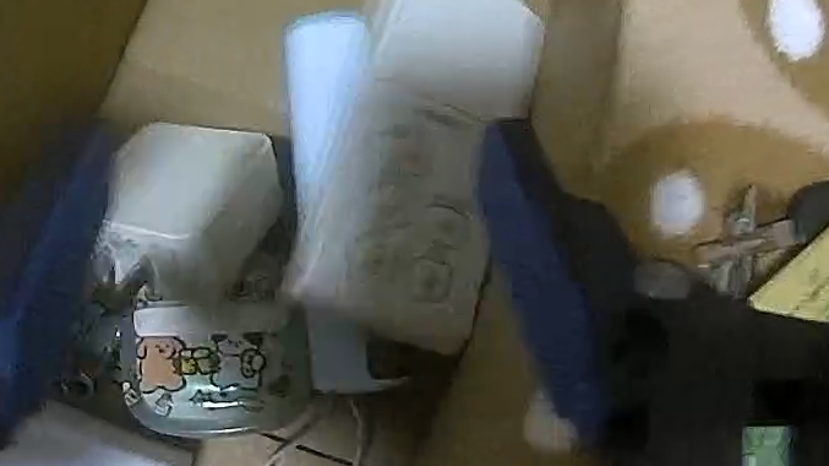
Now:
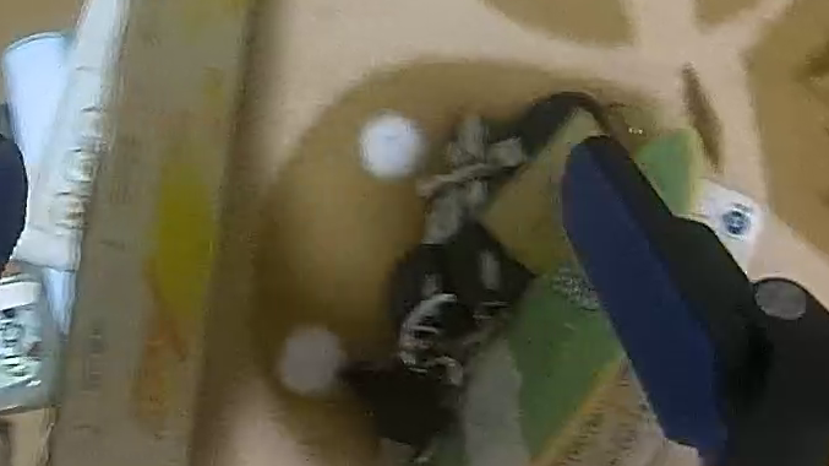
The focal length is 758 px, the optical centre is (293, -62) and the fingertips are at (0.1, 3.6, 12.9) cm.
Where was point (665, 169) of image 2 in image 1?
out of view
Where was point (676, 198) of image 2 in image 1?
out of view
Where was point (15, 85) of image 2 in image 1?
[299, 71]
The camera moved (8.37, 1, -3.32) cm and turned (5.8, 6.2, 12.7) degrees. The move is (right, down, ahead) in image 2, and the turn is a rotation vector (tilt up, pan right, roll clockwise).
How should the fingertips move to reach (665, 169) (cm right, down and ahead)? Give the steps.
Same point in image 1: out of view, so can't triangulate
Estimated depth ≈ 19.2 cm
Right of the camera ≈ 10.7 cm
Down from the camera ≈ 6.7 cm
Offset = (right, down, depth) - fingertips = (10.7, 6.7, 19.2) - (0.1, 3.6, 12.9) = (10.6, 3.1, 6.3) cm
Between the fingers? no
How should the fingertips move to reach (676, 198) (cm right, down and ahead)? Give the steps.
Same point in image 1: out of view, so can't triangulate
Estimated depth ≈ 18.1 cm
Right of the camera ≈ 10.6 cm
Down from the camera ≈ 7.2 cm
Offset = (right, down, depth) - fingertips = (10.6, 7.2, 18.1) - (0.1, 3.6, 12.9) = (10.5, 3.6, 5.2) cm
Between the fingers? no
